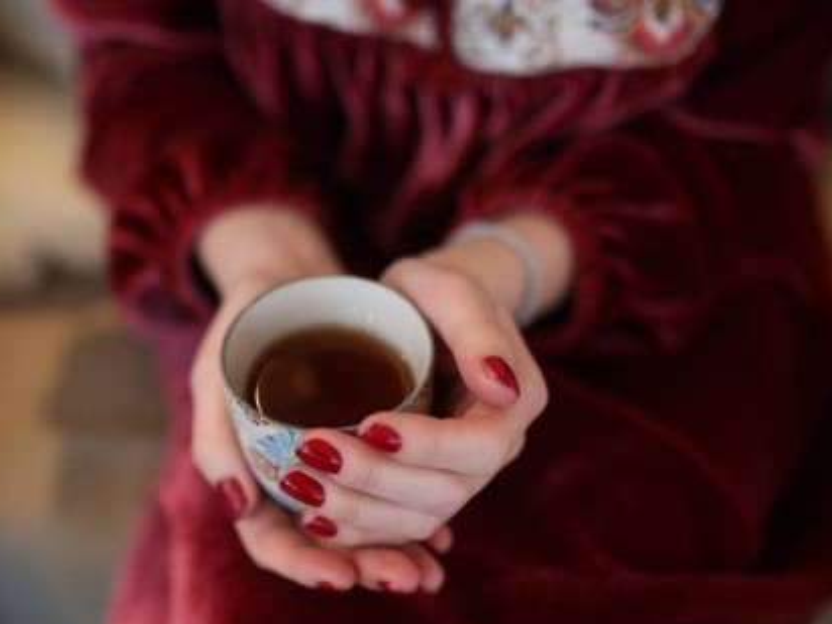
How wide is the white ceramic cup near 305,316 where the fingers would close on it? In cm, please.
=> Looks like 7.5 cm.
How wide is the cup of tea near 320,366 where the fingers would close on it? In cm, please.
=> Looks like 7.8 cm.
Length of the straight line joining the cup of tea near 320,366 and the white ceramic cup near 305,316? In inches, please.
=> Approximately 0.8 in.
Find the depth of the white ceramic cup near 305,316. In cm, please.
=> 59.3 cm from the camera.
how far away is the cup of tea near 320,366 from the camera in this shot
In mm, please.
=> I'd estimate 588 mm.
